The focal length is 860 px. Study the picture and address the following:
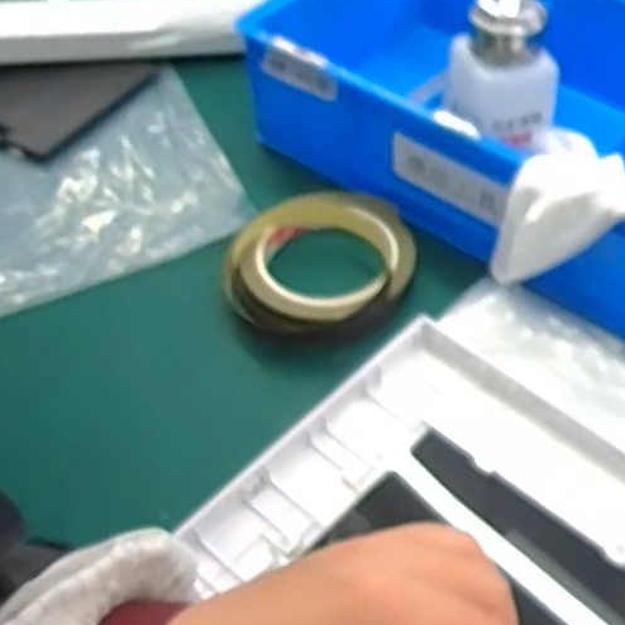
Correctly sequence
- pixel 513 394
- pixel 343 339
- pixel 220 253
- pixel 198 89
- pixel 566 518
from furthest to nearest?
pixel 198 89
pixel 220 253
pixel 343 339
pixel 513 394
pixel 566 518

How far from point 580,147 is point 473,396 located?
144 mm

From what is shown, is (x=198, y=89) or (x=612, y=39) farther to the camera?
(x=198, y=89)

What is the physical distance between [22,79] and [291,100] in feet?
0.722

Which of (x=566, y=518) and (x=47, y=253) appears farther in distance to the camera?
(x=47, y=253)

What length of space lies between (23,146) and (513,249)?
0.343m

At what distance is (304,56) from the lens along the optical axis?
0.519m

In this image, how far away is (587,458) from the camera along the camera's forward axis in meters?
0.399

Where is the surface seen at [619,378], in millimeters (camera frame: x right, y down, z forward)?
(158, 34, 424)

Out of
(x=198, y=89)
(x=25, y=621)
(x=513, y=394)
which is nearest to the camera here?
(x=25, y=621)

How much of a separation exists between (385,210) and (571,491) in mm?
220

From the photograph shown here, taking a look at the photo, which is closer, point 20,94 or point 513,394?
point 513,394

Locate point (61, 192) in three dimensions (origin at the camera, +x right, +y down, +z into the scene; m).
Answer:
(-0.155, -0.074, 0.572)

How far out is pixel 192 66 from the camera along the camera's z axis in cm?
65.1

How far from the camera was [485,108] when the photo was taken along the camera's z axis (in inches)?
18.39

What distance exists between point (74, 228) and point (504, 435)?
294 millimetres

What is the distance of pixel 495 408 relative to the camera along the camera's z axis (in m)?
0.422

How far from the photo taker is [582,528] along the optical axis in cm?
37.7

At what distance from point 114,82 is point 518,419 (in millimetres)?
389

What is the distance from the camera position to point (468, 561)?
25.0 centimetres

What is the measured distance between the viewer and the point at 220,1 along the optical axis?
0.685 meters

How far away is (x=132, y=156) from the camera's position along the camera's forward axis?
1.933 ft

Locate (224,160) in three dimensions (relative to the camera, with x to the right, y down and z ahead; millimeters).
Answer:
(-55, -99, 585)
